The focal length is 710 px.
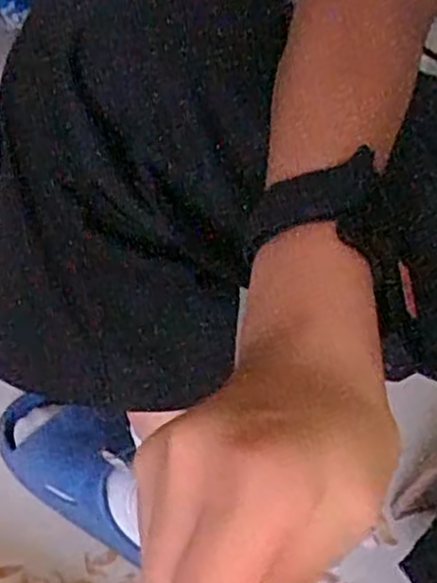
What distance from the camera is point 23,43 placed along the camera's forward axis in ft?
1.121

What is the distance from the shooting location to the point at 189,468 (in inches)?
7.47

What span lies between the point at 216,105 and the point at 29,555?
1.361 ft

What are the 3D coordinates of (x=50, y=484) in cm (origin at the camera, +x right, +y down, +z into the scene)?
(-14.2, 16.2, 60.4)

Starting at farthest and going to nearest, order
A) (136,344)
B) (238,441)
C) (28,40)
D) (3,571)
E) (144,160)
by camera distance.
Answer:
(3,571) → (136,344) → (144,160) → (28,40) → (238,441)

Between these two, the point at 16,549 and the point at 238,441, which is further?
the point at 16,549

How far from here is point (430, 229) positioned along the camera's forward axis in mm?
480

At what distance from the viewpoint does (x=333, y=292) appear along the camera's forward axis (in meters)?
0.245

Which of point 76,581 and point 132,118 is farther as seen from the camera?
point 76,581

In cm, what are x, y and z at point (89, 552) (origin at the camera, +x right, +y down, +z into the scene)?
(-10.8, 21.6, 59.9)

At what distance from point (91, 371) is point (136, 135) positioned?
15.0 centimetres

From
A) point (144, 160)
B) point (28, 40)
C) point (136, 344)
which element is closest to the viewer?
point (28, 40)

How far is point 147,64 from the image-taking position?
0.360 metres

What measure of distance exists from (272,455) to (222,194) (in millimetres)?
232

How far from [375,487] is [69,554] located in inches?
18.30

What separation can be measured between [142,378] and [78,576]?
0.241 m

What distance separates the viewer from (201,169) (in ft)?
1.279

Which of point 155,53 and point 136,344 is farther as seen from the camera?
point 136,344

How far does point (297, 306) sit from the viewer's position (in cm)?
24.5

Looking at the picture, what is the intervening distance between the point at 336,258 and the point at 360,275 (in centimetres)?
1.1

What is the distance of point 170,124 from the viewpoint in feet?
1.240

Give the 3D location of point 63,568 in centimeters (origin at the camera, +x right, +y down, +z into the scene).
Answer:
(-12.8, 22.7, 59.2)

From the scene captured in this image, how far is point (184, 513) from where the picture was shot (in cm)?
18.8
